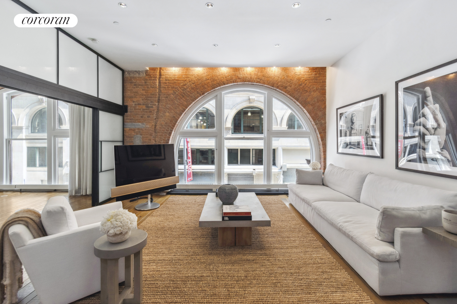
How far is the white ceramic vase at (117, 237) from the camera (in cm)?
143.6
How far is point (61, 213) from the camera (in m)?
1.523
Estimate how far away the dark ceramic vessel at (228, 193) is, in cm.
276.6
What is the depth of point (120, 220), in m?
1.418
